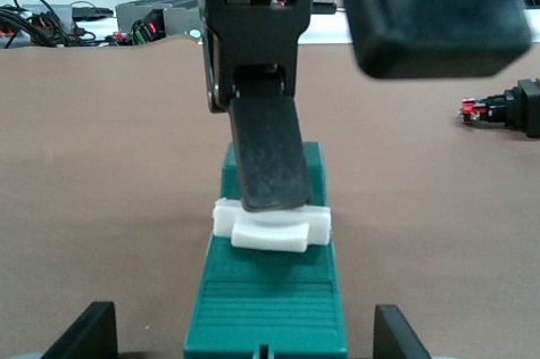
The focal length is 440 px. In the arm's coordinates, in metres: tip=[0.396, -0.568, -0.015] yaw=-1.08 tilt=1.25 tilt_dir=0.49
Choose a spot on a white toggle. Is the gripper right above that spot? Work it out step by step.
White toggle: pixel (273, 225)
Going straight down, the gripper lands at: (247, 329)
Gap right in the picture: about 0.010 m
Gap up in the picture: about 0.000 m
Picture right, in the arm's axes = (cos(yaw), sin(yaw)) = (cos(-1.08), sin(-1.08)) = (0.471, -0.882)
Picture up, in the arm's axes = (-sin(yaw), cos(yaw)) = (0.882, 0.471)
Move = gap right * picture right + gap up * picture up = 0.010 * (0.471, -0.882) + 0.000 * (0.882, 0.471) = (0.005, -0.009) m
New position = tip + move = (0.396, -0.568) + (0.005, -0.009) = (0.401, -0.577) m
Distance to move = sqrt(0.005^2 + (-0.009)^2) = 0.010 m
Lined up (within 0.02 m)? 0.010 < 0.02, so yes
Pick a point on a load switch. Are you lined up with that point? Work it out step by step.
Load switch: pixel (266, 311)
Going straight down, the gripper lands at: (247, 329)
Gap right in the picture: about 0.008 m
Gap up in the picture: about -0.027 m, after correcting for the viewing angle (in raw pixels, the point is above the landing spot)
Picture right, in the arm's axes = (cos(yaw), sin(yaw)) = (cos(-1.08), sin(-1.08)) = (0.471, -0.882)
Picture up, in the arm's axes = (-sin(yaw), cos(yaw)) = (0.882, 0.471)
Move = gap right * picture right + gap up * picture up = 0.008 * (0.471, -0.882) + (-0.027) * (0.882, 0.471) = (-0.020, -0.020) m
New position = tip + move = (0.396, -0.568) + (-0.020, -0.020) = (0.376, -0.588) m
Distance to move = sqrt((-0.020)^2 + (-0.020)^2) = 0.028 m
Lined up (within 0.02 m)? 0.028 >= 0.02, so no
